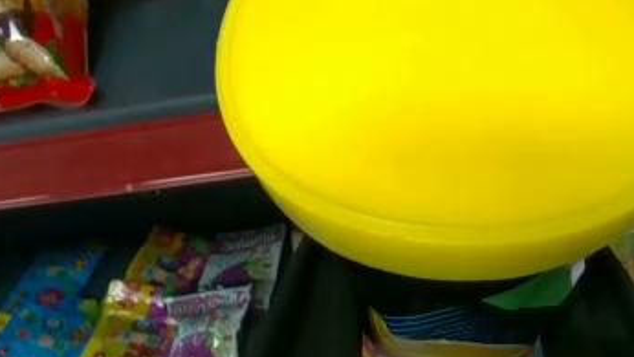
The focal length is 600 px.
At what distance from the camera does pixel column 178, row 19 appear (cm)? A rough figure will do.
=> Around 43 centimetres.
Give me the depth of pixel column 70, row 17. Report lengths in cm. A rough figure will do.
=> Around 41 centimetres.
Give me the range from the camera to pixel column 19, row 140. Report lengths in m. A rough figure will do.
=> Around 0.38 metres.
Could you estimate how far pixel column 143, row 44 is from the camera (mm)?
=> Around 413 millimetres.
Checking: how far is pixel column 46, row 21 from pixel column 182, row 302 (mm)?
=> Around 429 millimetres.
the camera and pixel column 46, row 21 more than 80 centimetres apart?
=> Nope.
